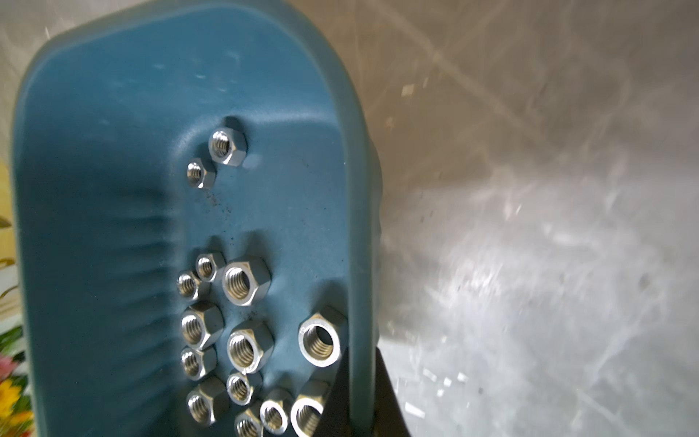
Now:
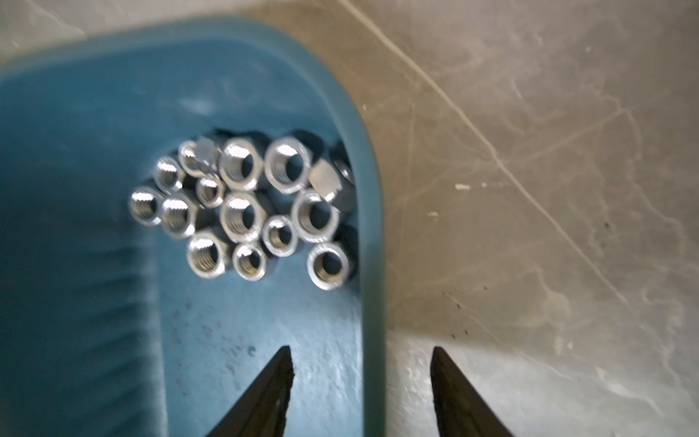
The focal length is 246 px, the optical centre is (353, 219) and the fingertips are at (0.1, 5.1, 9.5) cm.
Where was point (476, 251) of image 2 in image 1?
[428, 145]
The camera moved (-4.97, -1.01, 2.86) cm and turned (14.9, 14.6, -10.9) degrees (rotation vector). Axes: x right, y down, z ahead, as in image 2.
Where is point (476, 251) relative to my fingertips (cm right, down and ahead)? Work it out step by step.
In image 1: (428, 145)
Lens distortion: small
Without the rotation = (428, 145) rotated by (-14.9, -14.6, 10.9) degrees = (367, 221)
Parallax in x = 367 - 476 = -109 px
Pixels from centre = 367 - 353 = 14 px
Depth = (focal length · move right - pixels from centre · move ahead) / parallax = (246 · (-4.97) - 14 · 2.86) / (-109) = (-1222.62 - 40.04) / (-109) = -1262.66 / (-109) = 11.6 cm
Right of the camera = (x - centre x) · depth / focal length = (476 - 353) · 11.6 / 246 = 5.8 cm
Down from the camera = (y - centre y) · depth / focal length = (251 - 219) · 11.6 / 246 = 1.5 cm
From the fingertips = (right, down, depth) - fingertips = (5.8, 1.5, 11.6) - (0.1, 5.1, 9.5) = (5.7, -3.6, 2.1) cm
If I closed now, would that point be between the fingertips? no
